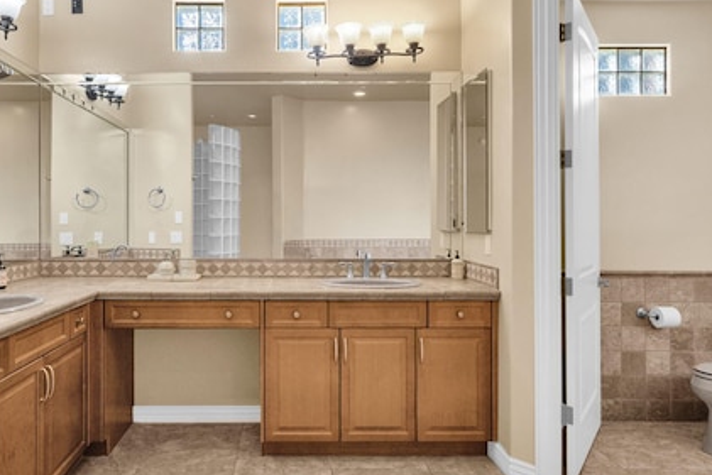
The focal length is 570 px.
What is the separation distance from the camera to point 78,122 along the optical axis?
10.4ft

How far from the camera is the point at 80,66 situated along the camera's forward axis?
3222 mm

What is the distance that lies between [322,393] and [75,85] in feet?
7.51

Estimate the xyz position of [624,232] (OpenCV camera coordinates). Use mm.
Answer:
(1608, -37, 3669)

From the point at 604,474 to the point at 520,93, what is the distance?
1.85 meters

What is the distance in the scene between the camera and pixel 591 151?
9.90 feet

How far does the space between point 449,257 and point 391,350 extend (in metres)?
0.85

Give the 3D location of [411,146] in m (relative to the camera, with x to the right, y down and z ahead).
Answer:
(0.32, -0.55, 3.45)

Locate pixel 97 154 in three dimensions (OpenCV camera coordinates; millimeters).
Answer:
(-1544, -494, 3194)

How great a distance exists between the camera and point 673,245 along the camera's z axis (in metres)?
3.70

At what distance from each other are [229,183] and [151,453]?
5.03ft

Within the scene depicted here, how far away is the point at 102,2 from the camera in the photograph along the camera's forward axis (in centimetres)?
322

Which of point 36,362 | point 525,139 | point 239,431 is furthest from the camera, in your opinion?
point 239,431

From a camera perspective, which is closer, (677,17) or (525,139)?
(525,139)

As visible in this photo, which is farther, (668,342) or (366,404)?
(668,342)

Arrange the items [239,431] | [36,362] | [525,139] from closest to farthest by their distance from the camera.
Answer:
[36,362] < [525,139] < [239,431]

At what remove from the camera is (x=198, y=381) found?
3.34m

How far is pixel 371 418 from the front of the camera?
291cm

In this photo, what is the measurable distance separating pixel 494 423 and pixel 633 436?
986mm

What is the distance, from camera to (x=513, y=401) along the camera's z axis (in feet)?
9.19

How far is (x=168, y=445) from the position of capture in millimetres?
2991

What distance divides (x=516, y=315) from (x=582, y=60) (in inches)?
50.0

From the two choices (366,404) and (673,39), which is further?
(673,39)
